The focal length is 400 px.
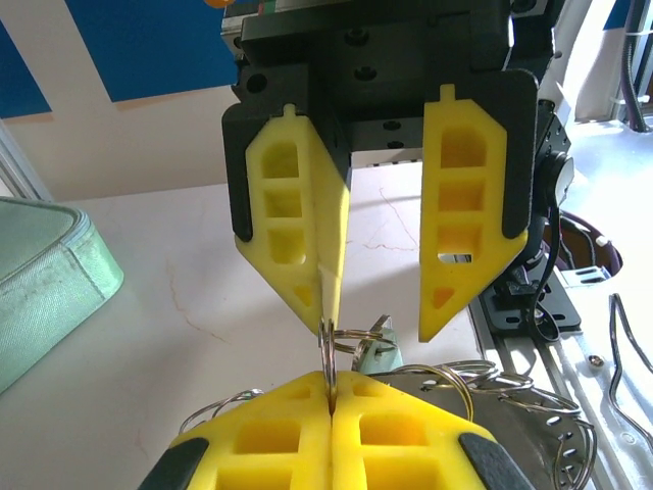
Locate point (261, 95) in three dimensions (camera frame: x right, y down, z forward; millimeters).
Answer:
(-18, -42, 112)

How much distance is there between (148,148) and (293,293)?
2.243 feet

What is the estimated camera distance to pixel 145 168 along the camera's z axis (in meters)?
0.722

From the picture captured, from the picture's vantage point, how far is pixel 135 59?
611 mm

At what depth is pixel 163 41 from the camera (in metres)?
0.594

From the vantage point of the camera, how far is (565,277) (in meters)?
0.364

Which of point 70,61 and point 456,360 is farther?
point 70,61

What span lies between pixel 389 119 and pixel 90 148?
72.8cm

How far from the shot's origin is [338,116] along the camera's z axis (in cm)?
14.1

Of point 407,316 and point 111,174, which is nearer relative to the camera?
point 407,316

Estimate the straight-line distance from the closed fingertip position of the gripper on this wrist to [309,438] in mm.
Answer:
29

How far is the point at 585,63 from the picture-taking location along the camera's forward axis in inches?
11.86

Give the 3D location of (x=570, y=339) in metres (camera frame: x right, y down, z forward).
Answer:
(0.191, 0.074, 0.311)

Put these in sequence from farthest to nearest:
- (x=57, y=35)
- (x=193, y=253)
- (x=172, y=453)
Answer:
(x=57, y=35)
(x=193, y=253)
(x=172, y=453)

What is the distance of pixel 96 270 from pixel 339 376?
0.416 m

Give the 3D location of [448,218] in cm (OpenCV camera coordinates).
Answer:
(3.0, -0.6, 10.0)

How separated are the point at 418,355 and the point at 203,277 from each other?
25.3 cm

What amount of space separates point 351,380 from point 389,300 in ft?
0.975

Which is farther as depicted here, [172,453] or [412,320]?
[412,320]

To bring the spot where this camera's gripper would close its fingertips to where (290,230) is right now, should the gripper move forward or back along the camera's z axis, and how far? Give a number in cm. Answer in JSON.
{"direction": "forward", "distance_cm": 1.9}

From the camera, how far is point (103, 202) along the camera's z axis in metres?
0.641

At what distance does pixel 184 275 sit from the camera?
45.6cm

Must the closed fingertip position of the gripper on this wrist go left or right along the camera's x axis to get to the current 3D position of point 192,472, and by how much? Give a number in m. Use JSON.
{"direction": "left", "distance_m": 0.021}

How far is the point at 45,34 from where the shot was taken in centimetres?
60.0

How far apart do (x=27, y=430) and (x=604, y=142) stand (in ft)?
2.370

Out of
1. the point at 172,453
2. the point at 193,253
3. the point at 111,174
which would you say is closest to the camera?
the point at 172,453

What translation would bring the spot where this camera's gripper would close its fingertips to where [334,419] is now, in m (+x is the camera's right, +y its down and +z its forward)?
(0.000, -0.004, -0.023)
